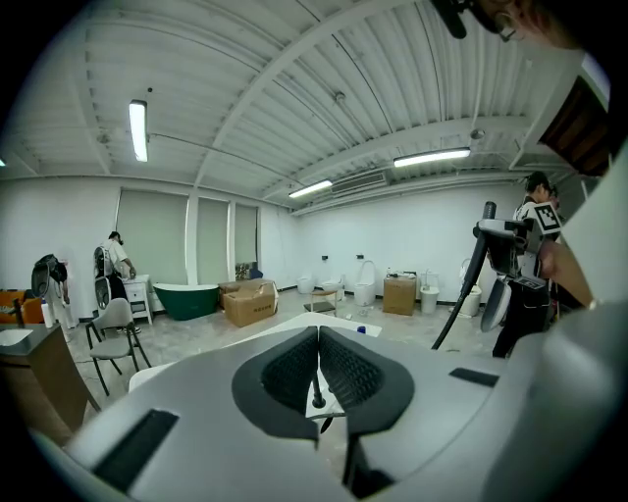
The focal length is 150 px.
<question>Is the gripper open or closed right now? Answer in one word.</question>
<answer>Open</answer>
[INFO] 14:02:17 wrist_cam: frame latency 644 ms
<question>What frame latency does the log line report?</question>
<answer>The log line reports a frame latency of 644 ms.</answer>
<question>From where this photo was taken, how far away is the spot at pixel (187, 249), in m? Roughly is fine. Digits only.</question>
<answer>2.7</answer>
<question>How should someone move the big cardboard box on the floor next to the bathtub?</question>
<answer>Check how heavy it is first, then support it from underneath with both hands or get a second person to help.</answer>
<question>please estimate depth for the dark green tub at (191, 297)
Use m. Roughly is fine. Digits only.</question>
<answer>2.2</answer>
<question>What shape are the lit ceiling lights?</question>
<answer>They are long, narrow rectangles.</answer>
